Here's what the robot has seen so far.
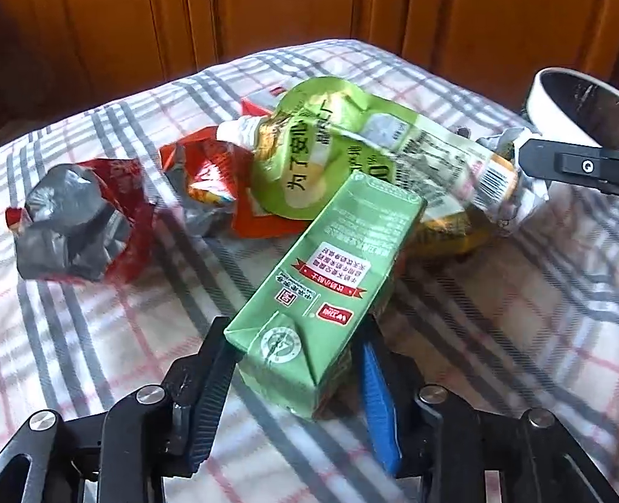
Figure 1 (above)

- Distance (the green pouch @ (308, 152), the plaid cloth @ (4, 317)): 175 mm
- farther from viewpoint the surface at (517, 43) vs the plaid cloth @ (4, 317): The surface at (517, 43)
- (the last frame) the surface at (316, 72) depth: 289 mm
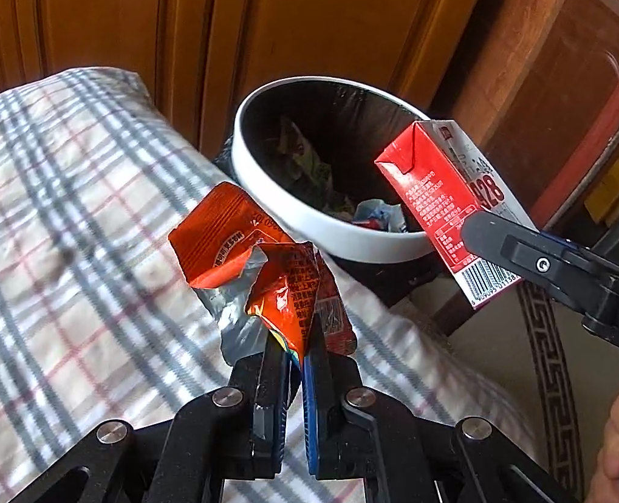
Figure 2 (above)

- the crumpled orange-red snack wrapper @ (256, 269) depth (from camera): 117 mm
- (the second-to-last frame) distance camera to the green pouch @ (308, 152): 155 mm
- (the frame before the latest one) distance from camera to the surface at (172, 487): 111 mm
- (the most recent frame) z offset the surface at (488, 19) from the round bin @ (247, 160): 345 mm
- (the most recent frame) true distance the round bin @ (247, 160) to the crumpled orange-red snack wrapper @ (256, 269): 150 mm
